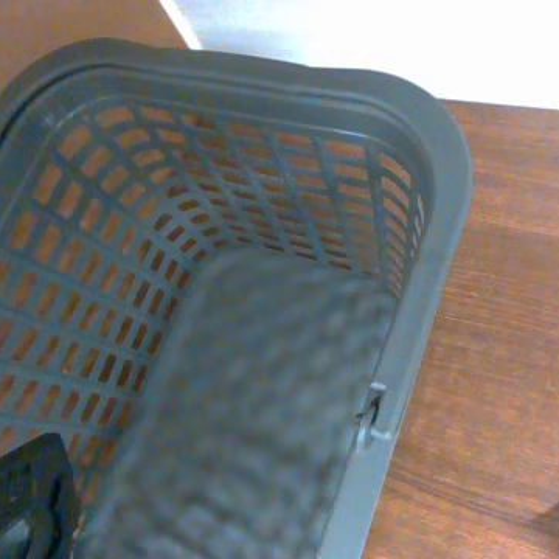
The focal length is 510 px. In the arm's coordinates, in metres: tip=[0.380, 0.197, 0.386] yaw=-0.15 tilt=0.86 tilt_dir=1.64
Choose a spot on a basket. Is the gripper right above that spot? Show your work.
Basket: at (168, 165)
Going straight down, the gripper lands at: (385, 469)
Offset right in the image ≈ -0.181 m
Offset up in the image ≈ 0.235 m
Image right, in the arm's axes = (cos(yaw), sin(yaw)) = (cos(-0.15), sin(-0.15)) = (0.989, -0.149)
Image up, in the arm's axes = (-sin(yaw), cos(yaw)) = (0.149, 0.989)
Move = offset right × image right + offset up × image up = -0.181 × (0.989, -0.149) + 0.235 × (0.149, 0.989) = (-0.144, 0.259) m
New position = tip + move = (0.380, 0.197) + (-0.144, 0.259) = (0.236, 0.456) m
Distance to move = √((-0.144)² + 0.259²) = 0.296 m
Lined up (within 0.02 m)? 0.296 ≥ 0.02, so no
